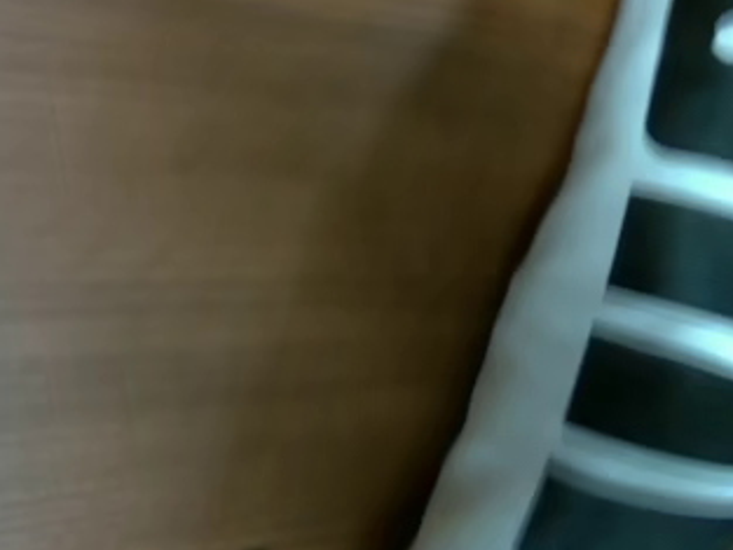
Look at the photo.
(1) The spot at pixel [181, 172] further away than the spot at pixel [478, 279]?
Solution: no
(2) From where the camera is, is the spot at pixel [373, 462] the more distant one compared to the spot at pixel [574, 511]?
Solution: yes
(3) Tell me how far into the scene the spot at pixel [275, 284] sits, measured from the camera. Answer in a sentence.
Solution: The spot at pixel [275, 284] is at a depth of 6.4 in.
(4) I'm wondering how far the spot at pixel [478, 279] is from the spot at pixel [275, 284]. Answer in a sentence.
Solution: As the crow flies, the spot at pixel [275, 284] to the spot at pixel [478, 279] is 1.9 in.
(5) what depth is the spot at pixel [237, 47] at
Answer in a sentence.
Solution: From the lens, the spot at pixel [237, 47] is about 5.8 in away.
